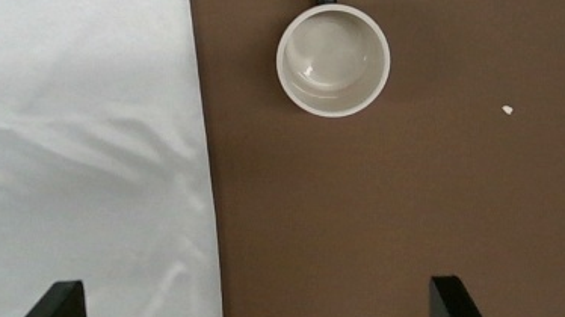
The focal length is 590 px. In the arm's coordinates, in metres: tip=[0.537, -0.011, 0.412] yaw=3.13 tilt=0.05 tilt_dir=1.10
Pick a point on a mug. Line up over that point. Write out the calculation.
Mug: at (333, 49)
Going straight down, the gripper lands at: (291, 72)
Error right in the image ≈ 0.041 m
Error up in the image ≈ 0.019 m
Image right, in the arm's axes = (cos(yaw), sin(yaw)) = (cos(3.13), sin(3.13)) = (-1.000, 0.012)
Image up, in the arm's axes = (-sin(yaw), cos(yaw)) = (-0.012, -1.000)
Move = error right × image right + error up × image up = 0.041 × (-1.000, 0.012) + 0.019 × (-0.012, -1.000) = (-0.041, -0.019) m
Target = tip + move = (0.537, -0.011) + (-0.041, -0.019) = (0.496, -0.030) m
Distance to move = √((-0.041)² + (-0.019)²) = 0.045 m
Lined up before the move (within 0.02 m)? 0.045 ≥ 0.02, so no
